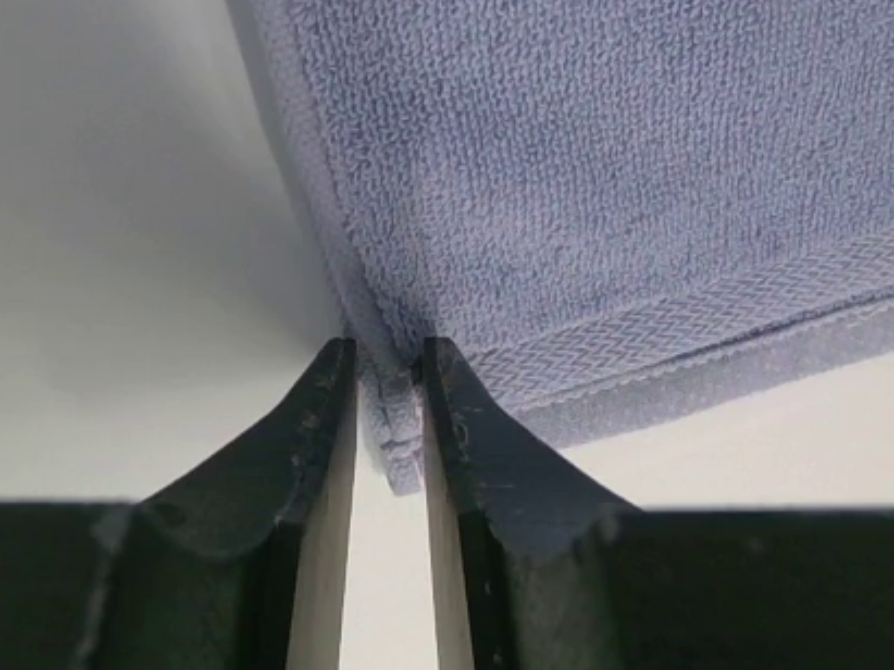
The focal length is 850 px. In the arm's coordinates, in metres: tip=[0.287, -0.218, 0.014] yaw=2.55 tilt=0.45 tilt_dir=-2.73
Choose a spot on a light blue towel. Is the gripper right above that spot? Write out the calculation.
Light blue towel: at (677, 38)
Where the gripper would land: (385, 356)
Offset right in the image ~ 0.049 m
Offset up in the image ~ 0.052 m
Image right, in the arm's axes = (cos(yaw), sin(yaw)) = (cos(2.55), sin(2.55)) = (-0.830, 0.558)
Image up, in the arm's axes = (-sin(yaw), cos(yaw)) = (-0.558, -0.830)
Move = offset right * image right + offset up * image up = 0.049 * (-0.830, 0.558) + 0.052 * (-0.558, -0.830) = (-0.070, -0.016) m
New position = tip + move = (0.287, -0.218) + (-0.070, -0.016) = (0.217, -0.234) m
Length of the move = sqrt((-0.070)**2 + (-0.016)**2) = 0.072 m
Lined up (within 0.02 m)? 0.072 >= 0.02, so no
